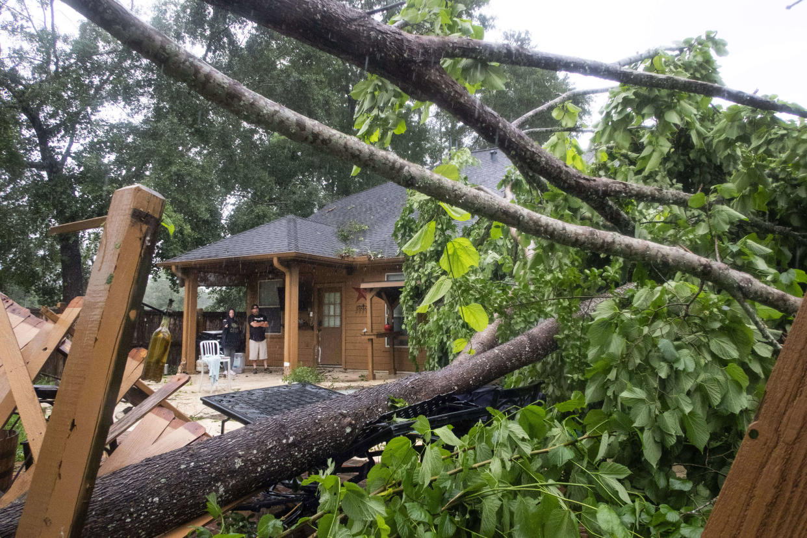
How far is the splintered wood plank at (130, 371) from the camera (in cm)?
259.0
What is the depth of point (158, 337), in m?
1.619
